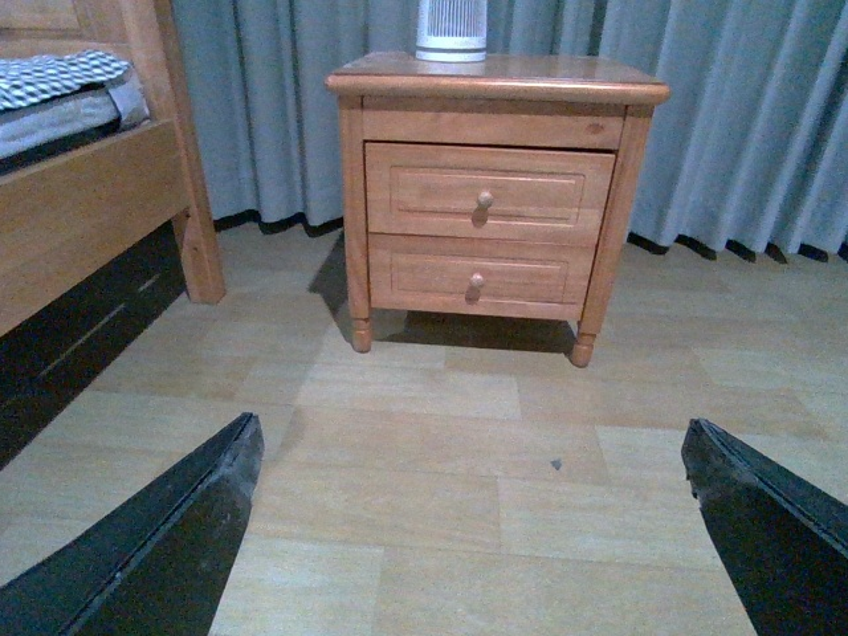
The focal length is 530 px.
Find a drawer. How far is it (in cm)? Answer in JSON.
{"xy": [431, 191], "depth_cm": 80.7}
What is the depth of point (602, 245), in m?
0.821
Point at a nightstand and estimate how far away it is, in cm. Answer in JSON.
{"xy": [493, 168], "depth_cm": 78.3}
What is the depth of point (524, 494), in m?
0.714
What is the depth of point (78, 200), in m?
0.695
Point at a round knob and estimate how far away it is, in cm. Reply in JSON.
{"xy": [484, 199], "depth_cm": 80.3}
